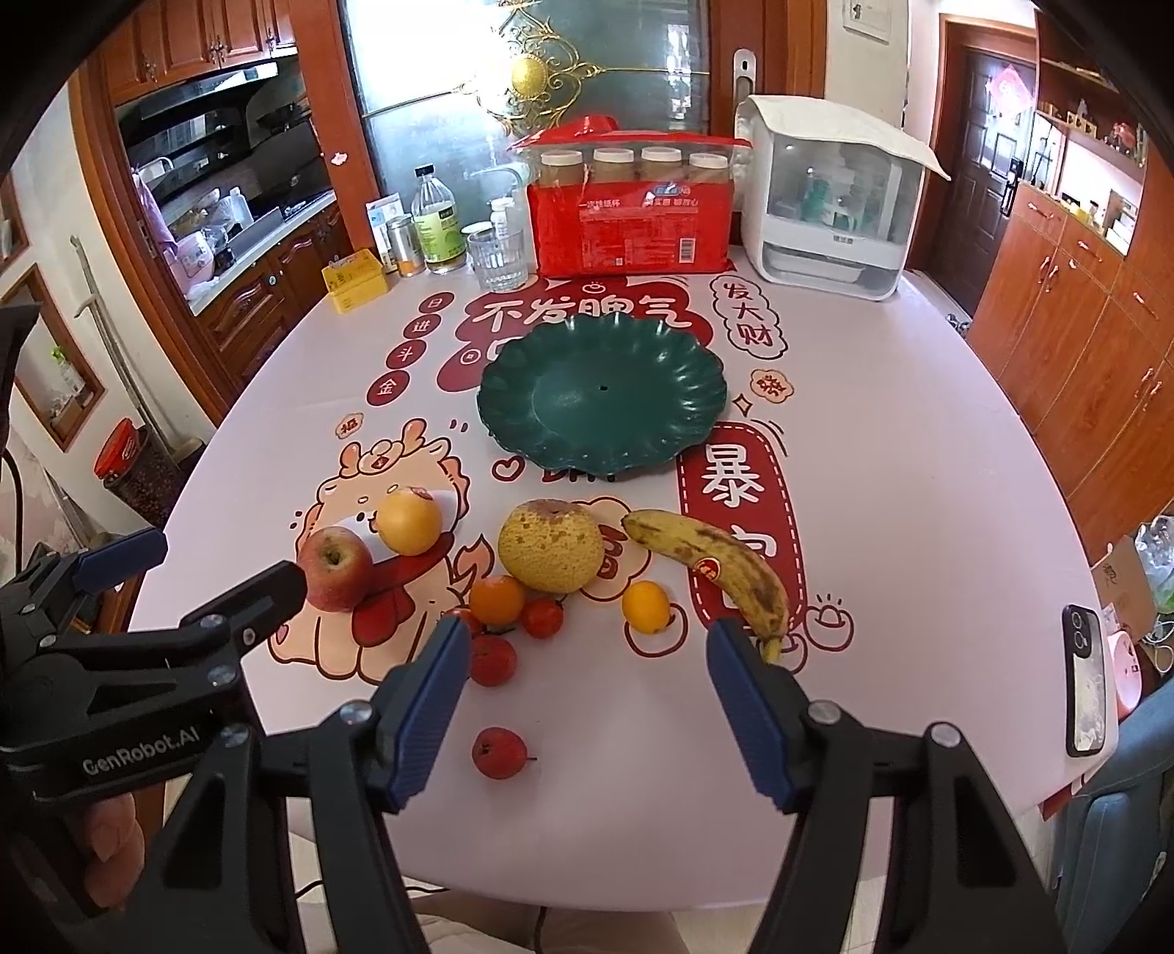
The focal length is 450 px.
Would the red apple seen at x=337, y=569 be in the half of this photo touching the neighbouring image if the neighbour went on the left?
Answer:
Yes.
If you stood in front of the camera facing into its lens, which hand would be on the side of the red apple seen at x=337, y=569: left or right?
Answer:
Right.
